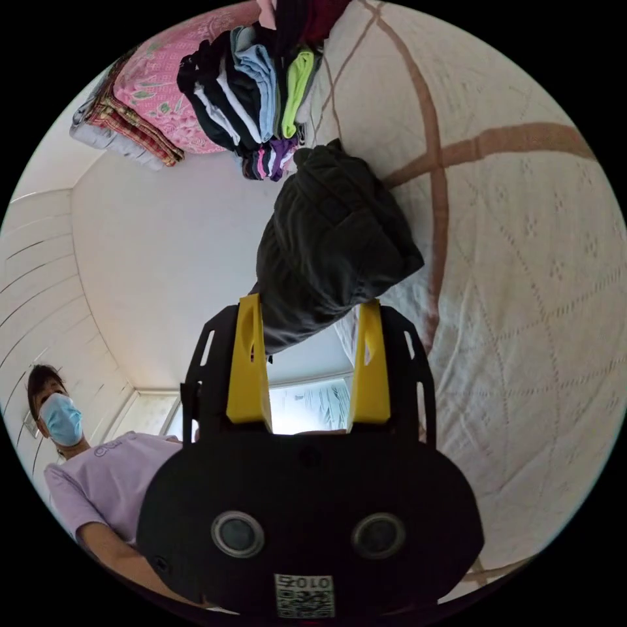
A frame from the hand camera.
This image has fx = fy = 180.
The point at (476, 331) is at a depth of 3 inches.
The point at (302, 394) has a depth from the camera of 61 inches.
Compared with the point at (248, 244), the point at (307, 413) is farther from the lens by 7 inches.
Looking at the point at (303, 421) and the point at (441, 421), what sits nearer the lens is the point at (441, 421).
